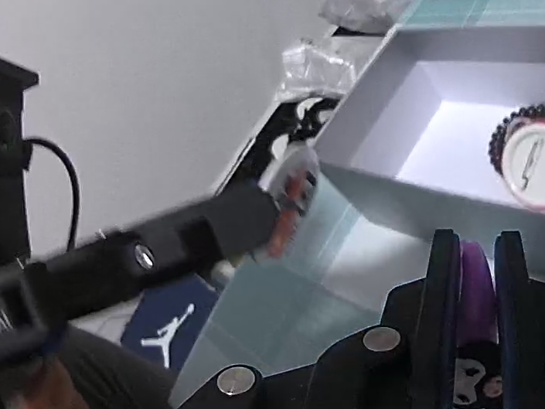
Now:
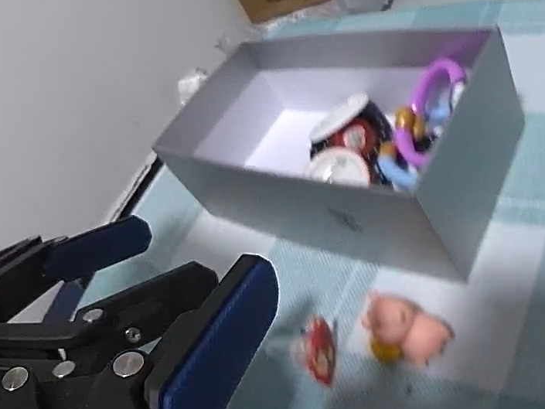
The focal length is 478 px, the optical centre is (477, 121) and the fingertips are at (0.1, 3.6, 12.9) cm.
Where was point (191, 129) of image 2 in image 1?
[350, 131]
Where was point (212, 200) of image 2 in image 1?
[374, 208]
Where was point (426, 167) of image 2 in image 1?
out of view
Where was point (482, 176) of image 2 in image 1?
out of view
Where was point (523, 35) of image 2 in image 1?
out of view
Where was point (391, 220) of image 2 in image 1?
out of view
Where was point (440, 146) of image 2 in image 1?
out of view
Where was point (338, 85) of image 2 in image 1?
[508, 78]
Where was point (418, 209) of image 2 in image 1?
out of view
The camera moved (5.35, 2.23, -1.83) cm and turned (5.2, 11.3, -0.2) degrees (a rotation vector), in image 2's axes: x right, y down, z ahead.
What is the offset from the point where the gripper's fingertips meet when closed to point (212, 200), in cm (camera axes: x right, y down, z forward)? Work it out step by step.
Match in image 1: (374, 208)
Lens distortion: too large to triangulate
Depth by eye ≈ 23.8 cm
Right of the camera ≈ -15.1 cm
Down from the camera ≈ 4.5 cm
From the fingertips = (right, down, depth) − fingertips = (-15.1, 4.5, 23.8) − (0.1, 3.6, 12.9) = (-15.2, 0.9, 10.9) cm
Between the fingers? no
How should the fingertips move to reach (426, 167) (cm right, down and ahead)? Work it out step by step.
Match in image 1: out of view, so can't triangulate
Depth by eye ≈ 15.9 cm
Right of the camera = (x − centre x) × depth / focal length = (426 − 477) × 15.9 / 478 = -1.7 cm
Down from the camera = (y − centre y) × depth / focal length = (167 − 121) × 15.9 / 478 = 1.5 cm
From the fingertips = (right, down, depth) − fingertips = (-1.7, 1.5, 15.9) − (0.1, 3.6, 12.9) = (-1.8, -2.1, 3.0) cm
Between the fingers? no
